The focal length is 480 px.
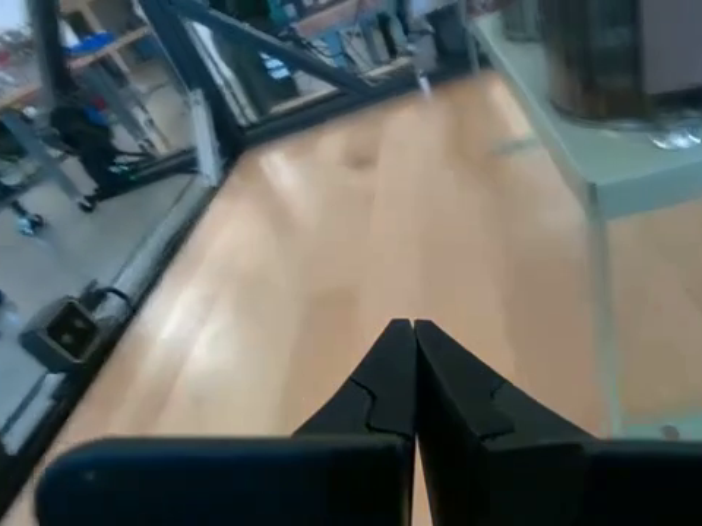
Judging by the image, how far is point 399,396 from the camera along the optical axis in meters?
0.069

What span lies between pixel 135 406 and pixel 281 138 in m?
0.487

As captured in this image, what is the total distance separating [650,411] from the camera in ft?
0.662

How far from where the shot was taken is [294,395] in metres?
0.294

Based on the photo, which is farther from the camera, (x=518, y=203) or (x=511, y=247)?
(x=518, y=203)

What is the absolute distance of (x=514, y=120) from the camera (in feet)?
1.550

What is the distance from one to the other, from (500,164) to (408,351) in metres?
0.365

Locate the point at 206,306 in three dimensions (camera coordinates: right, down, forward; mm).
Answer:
(-126, 38, 421)

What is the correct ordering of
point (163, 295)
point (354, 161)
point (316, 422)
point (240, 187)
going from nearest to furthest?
1. point (316, 422)
2. point (163, 295)
3. point (354, 161)
4. point (240, 187)

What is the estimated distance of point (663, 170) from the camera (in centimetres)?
10.8

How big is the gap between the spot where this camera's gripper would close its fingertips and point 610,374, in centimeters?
16.2

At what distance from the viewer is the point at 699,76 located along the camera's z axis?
107 mm

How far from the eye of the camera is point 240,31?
65.4 centimetres

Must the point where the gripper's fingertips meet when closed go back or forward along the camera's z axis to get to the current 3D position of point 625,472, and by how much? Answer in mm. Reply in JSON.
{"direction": "back", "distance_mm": 75}

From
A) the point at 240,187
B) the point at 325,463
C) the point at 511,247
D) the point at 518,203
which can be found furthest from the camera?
the point at 240,187

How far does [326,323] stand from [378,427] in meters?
0.278

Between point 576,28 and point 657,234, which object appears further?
point 657,234

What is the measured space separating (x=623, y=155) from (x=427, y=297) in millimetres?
208

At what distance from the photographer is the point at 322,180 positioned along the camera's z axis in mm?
541

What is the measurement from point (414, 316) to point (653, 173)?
8.22 inches

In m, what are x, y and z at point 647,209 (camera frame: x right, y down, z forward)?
(0.074, -0.013, 0.114)

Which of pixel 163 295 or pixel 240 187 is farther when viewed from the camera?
pixel 240 187

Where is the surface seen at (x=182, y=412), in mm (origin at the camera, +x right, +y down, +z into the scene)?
(-114, 101, 324)

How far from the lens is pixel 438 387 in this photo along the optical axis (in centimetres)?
7.7

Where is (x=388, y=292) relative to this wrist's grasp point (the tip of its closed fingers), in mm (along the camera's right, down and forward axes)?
(12, 3, 228)

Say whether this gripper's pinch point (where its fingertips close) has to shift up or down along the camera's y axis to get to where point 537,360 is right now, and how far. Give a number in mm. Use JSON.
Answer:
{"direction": "down", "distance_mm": 33}

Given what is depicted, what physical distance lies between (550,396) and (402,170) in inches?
11.97
